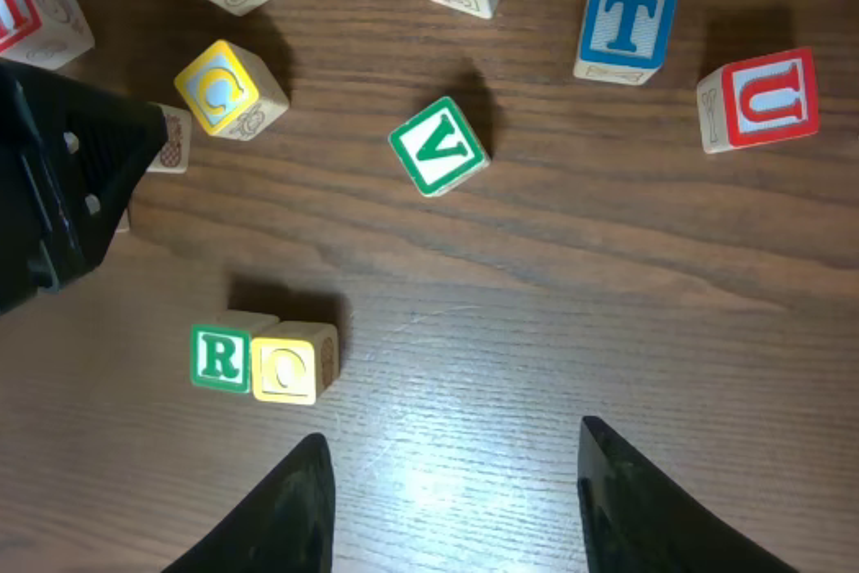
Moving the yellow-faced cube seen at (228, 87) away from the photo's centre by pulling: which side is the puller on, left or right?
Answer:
left
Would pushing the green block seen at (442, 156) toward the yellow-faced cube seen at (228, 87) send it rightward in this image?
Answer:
no
